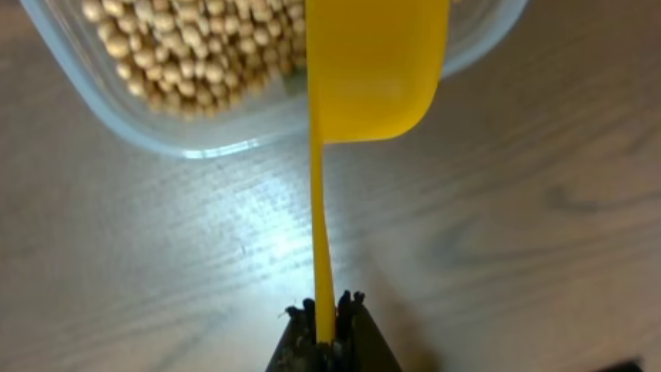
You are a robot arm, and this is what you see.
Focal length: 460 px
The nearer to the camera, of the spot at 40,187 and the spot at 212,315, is the spot at 40,187.
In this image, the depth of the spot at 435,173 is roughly 26.9 cm.
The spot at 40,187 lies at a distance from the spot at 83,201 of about 2.2 cm.
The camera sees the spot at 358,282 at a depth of 29.9 cm.
